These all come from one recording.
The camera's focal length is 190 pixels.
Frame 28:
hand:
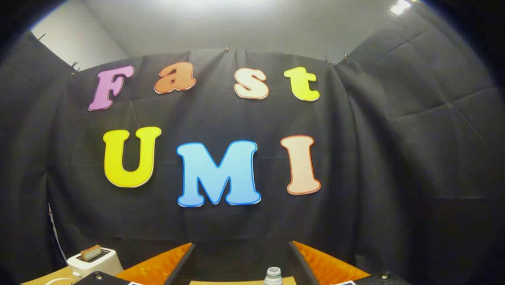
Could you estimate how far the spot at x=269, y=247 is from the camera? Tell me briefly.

26.1 in, roughly.

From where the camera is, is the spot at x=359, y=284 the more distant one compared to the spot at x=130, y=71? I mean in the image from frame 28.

no

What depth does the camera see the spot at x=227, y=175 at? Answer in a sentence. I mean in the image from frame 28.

It's about 29.0 in away.

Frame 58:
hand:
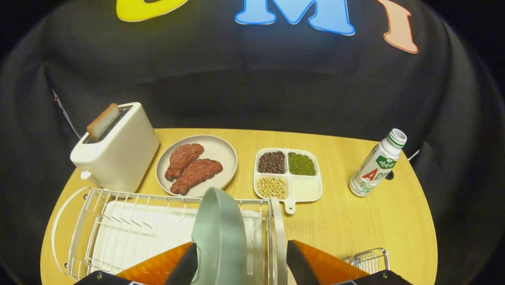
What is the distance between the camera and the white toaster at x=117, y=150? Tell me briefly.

Approximately 12.2 in.

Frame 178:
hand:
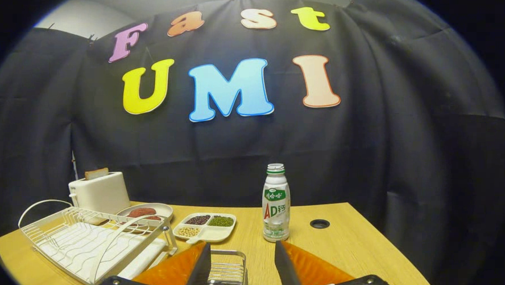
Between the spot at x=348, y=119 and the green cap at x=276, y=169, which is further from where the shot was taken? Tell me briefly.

The spot at x=348, y=119.

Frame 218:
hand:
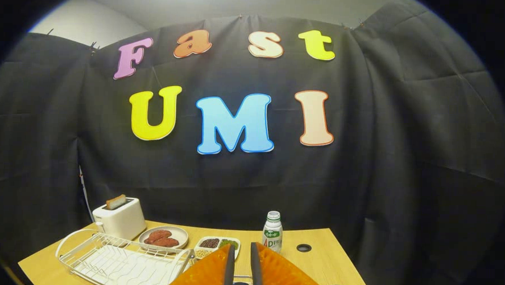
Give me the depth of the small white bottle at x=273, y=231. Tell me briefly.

Around 17.9 in.

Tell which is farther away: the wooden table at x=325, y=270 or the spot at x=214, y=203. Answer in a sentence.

I think the spot at x=214, y=203.

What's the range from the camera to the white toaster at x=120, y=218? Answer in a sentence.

That's 19.5 in.

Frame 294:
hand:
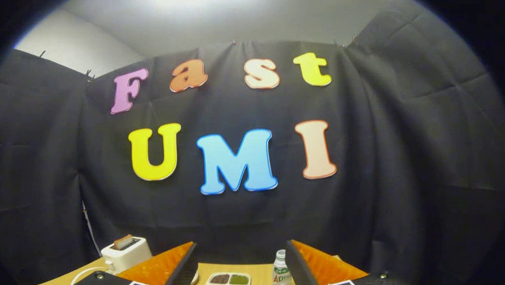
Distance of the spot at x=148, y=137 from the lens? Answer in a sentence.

Its depth is about 32.7 in.

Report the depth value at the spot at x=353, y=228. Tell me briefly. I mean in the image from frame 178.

Maybe 15.1 in.

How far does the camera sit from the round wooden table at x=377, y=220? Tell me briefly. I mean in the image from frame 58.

12.7 in, roughly.

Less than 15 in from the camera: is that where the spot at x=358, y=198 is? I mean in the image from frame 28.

no

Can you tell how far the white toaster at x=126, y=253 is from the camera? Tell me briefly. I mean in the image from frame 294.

16.9 in from the camera.

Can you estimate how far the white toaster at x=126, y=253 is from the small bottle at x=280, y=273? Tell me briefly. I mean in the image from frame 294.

approx 21.2 in

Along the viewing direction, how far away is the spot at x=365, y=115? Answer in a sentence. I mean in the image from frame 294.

It's 32.1 in away.

